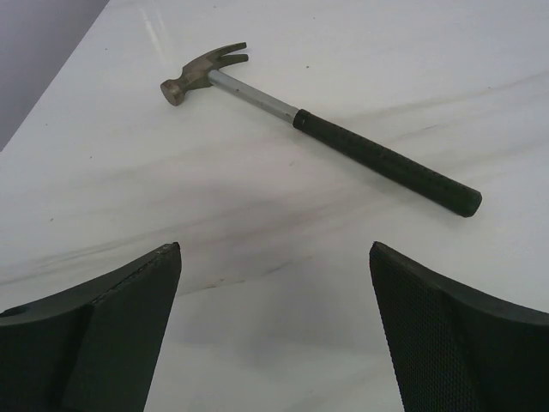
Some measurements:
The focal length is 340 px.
From this vantage point, how far off is the hammer at pixel (317, 125)? No need to be exact. Answer: 24cm
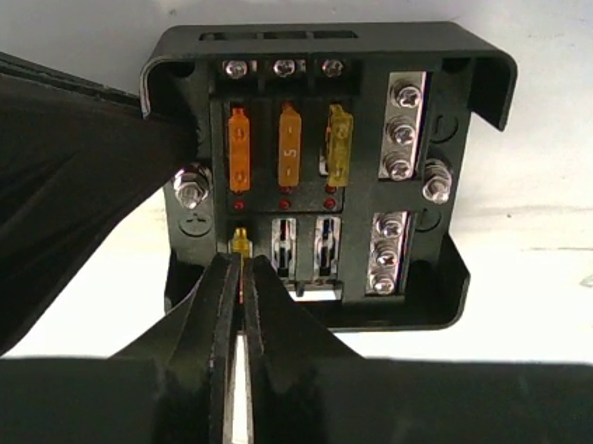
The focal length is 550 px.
From this vantage point, how far off is the fuse box at pixel (331, 182)? No need to be exact. Answer: 15cm
